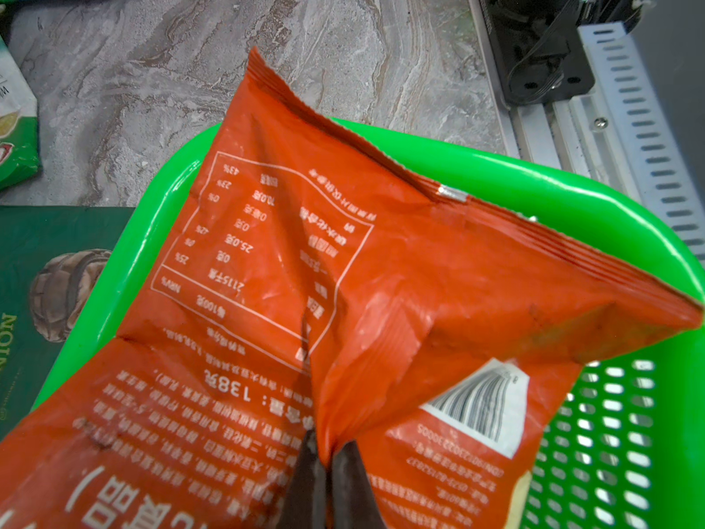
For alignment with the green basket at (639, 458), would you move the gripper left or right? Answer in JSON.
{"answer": "right"}

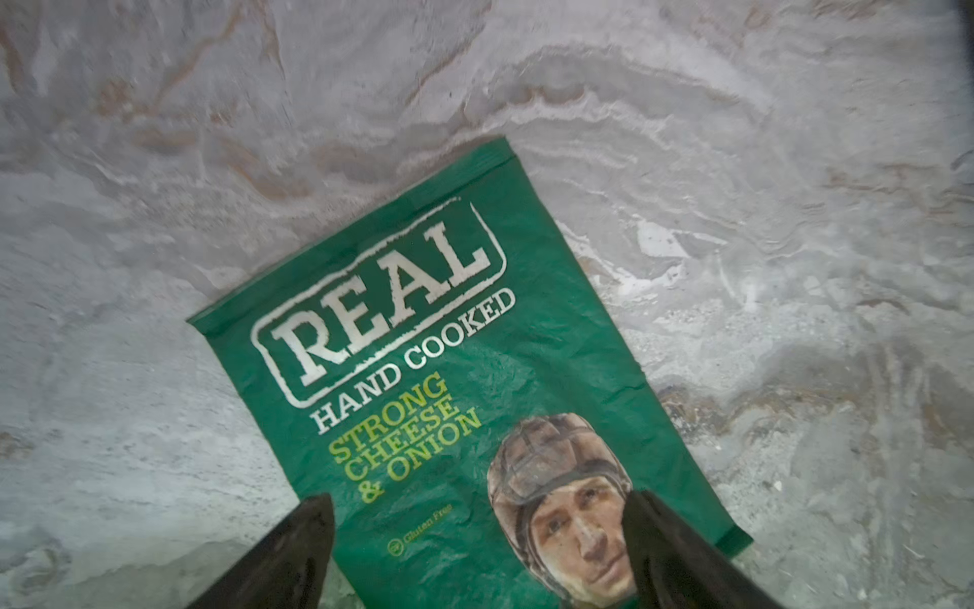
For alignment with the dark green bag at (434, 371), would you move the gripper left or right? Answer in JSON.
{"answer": "left"}

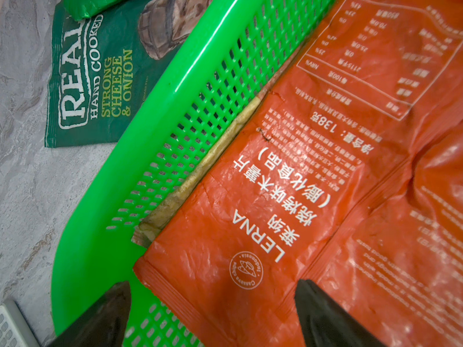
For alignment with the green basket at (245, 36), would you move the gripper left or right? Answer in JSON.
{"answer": "right"}

